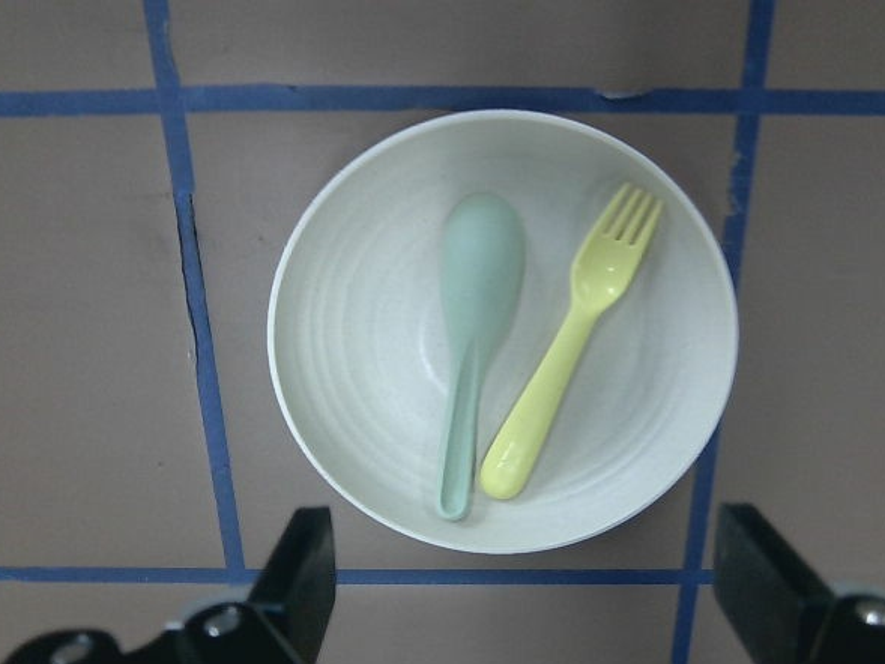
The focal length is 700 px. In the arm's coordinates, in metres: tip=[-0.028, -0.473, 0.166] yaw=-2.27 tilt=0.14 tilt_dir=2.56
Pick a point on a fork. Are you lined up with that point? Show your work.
Fork: at (609, 256)
Where the gripper would land: (500, 315)
Gap right in the image ≈ 0.047 m
Gap up in the image ≈ 0.028 m
Image right, in the arm's axes = (cos(yaw), sin(yaw)) = (cos(-2.27), sin(-2.27)) = (-0.644, -0.765)
Image up, in the arm's axes = (-sin(yaw), cos(yaw)) = (0.765, -0.644)
Move = gap right × image right + gap up × image up = 0.047 × (-0.644, -0.765) + 0.028 × (0.765, -0.644) = (-0.009, -0.054) m
Goal = tip + move = (-0.028, -0.473) + (-0.009, -0.054) = (-0.037, -0.527) m
Length of the move = √((-0.009)² + (-0.054)²) = 0.055 m
Lined up (within 0.02 m)? 0.055 ≥ 0.02, so no
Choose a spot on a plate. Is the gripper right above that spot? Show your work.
Plate: at (356, 326)
Where the gripper would land: (500, 315)
Gap right in the image ≈ -0.064 m
Gap up in the image ≈ -0.003 m
Image right, in the arm's axes = (cos(yaw), sin(yaw)) = (cos(-2.27), sin(-2.27)) = (-0.644, -0.765)
Image up, in the arm's axes = (-sin(yaw), cos(yaw)) = (0.765, -0.644)
Move = gap right × image right + gap up × image up = -0.064 × (-0.644, -0.765) + (-0.003) × (0.765, -0.644) = (0.039, 0.051) m
Goal = tip + move = (-0.028, -0.473) + (0.039, 0.051) = (0.011, -0.422) m
Length of the move = √(0.039² + 0.051²) = 0.064 m
Lined up (within 0.02 m)? 0.064 ≥ 0.02, so no
